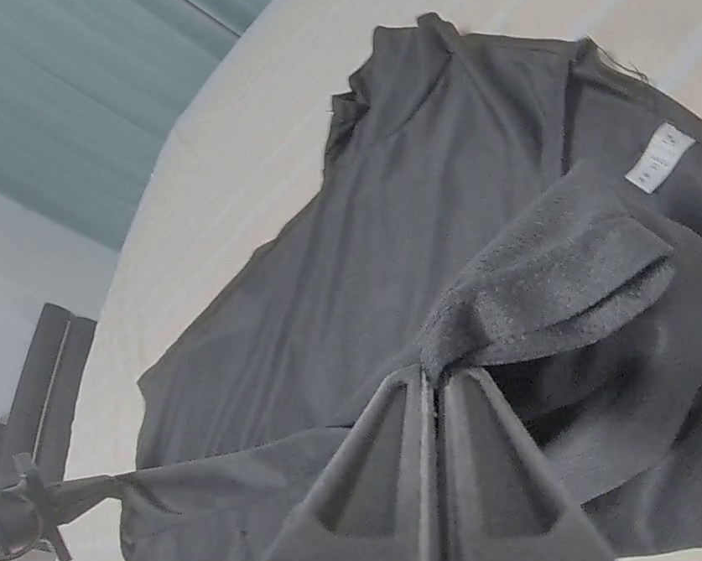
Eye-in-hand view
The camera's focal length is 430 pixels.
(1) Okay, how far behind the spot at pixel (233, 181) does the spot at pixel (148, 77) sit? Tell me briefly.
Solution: 109.3 cm, approximately.
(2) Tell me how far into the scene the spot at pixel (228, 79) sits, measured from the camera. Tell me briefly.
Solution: Maybe 105.5 cm.
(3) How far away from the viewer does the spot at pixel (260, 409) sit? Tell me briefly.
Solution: I'd say 34.2 cm.
